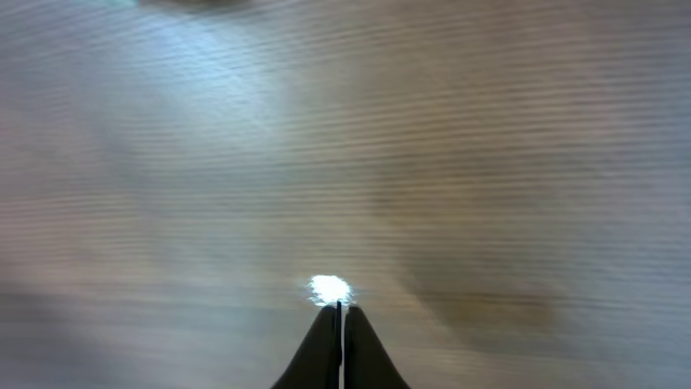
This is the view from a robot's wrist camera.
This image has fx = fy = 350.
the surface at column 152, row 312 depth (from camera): 6.3 in
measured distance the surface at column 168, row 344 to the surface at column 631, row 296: 7.3 in
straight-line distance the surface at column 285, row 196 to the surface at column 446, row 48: 2.7 in
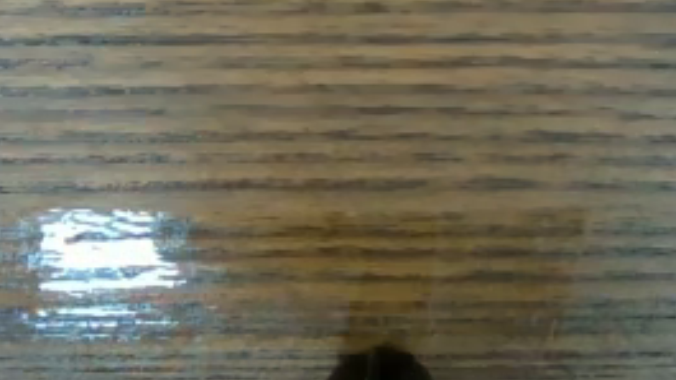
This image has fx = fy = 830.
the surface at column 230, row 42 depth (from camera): 3.1 in
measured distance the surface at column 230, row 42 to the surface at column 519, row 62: 1.1 in
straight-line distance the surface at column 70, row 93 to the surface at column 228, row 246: 0.9 in
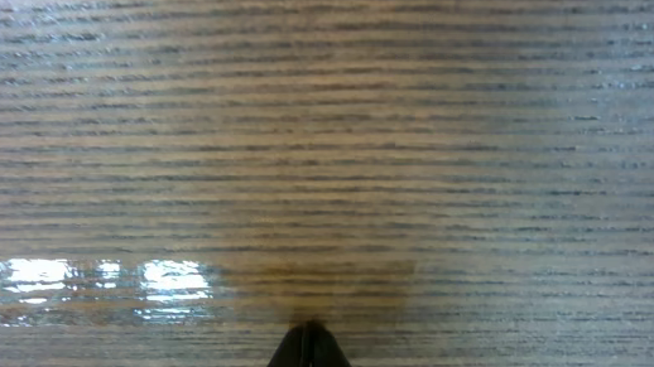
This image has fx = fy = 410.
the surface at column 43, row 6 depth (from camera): 2.6 in
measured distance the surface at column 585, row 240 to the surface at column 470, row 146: 1.4 in
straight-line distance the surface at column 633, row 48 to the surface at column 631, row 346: 2.8 in
